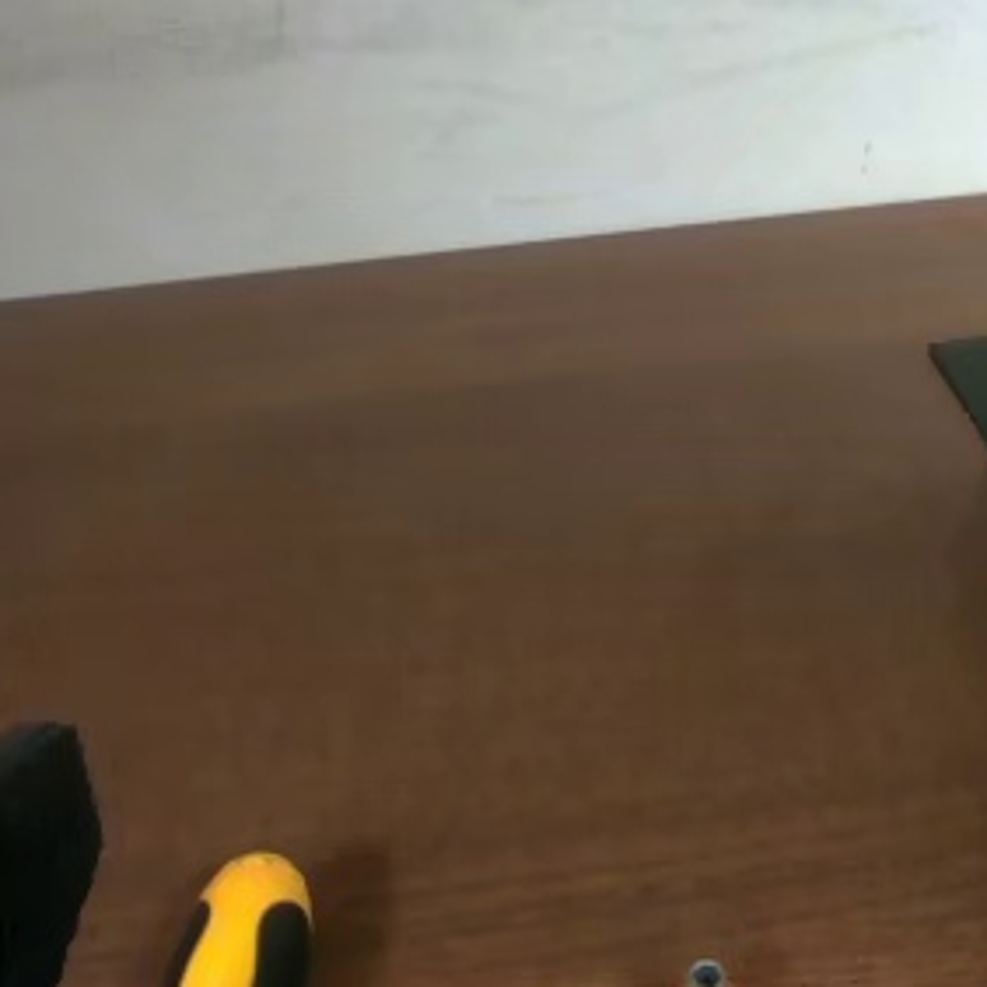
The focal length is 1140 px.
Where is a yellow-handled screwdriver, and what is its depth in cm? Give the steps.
Location: (250, 943)
Endpoints: (190, 927), (309, 927)
Size in pixels = 309 − 190 = 119 px
Real size ≈ 2.5 cm
Depth = focal length × real size ÷ size in pixels = 1140 × 2.5 ÷ 119 = 23.9 cm
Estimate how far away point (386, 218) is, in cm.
62.7
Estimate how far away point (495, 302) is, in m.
0.573
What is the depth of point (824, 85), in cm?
60.7
